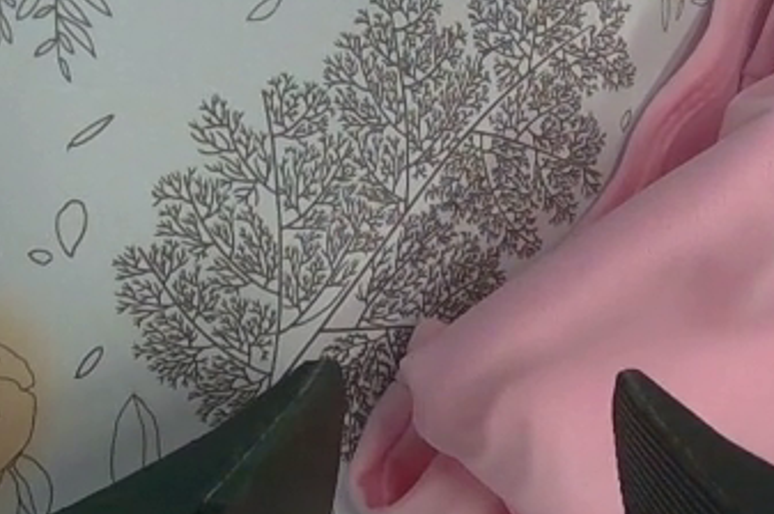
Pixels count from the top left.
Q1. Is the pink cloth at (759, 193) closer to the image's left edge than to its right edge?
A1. No

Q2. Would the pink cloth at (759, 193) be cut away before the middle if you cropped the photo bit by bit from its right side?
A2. Yes

